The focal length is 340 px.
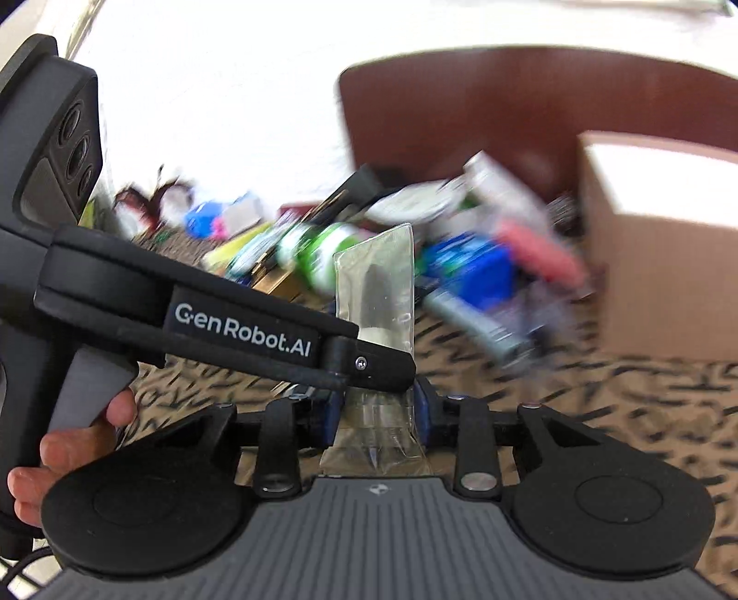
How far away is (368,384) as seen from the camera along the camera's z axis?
0.371 ft

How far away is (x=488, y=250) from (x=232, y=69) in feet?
1.948

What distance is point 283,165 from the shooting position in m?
0.594

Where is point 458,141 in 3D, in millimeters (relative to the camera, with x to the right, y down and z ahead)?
(112, -219, 438)

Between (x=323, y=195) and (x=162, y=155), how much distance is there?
505 mm

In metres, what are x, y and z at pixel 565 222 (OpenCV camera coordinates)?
(0.224, -0.092, 0.364)

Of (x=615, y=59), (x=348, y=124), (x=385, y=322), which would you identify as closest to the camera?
(x=385, y=322)

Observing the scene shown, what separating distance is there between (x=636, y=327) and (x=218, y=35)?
78.2 cm

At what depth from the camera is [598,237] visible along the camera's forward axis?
0.812 ft

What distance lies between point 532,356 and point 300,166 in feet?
1.688

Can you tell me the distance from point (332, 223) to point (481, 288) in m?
0.206

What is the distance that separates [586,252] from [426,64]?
32.1cm

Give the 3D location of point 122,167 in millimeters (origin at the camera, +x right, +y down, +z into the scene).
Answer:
(-797, -408, 801)

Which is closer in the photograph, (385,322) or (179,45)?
(385,322)

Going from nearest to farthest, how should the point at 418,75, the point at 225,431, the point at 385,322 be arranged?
the point at 225,431
the point at 385,322
the point at 418,75

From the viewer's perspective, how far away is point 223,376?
28.6cm

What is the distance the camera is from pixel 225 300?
0.069 metres

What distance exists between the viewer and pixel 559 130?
36.5cm

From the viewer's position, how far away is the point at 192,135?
2.082 feet

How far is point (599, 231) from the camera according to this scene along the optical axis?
0.787ft

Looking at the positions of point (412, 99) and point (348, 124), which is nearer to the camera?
point (412, 99)

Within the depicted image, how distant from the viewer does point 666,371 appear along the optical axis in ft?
0.626

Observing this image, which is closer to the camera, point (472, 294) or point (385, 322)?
point (385, 322)
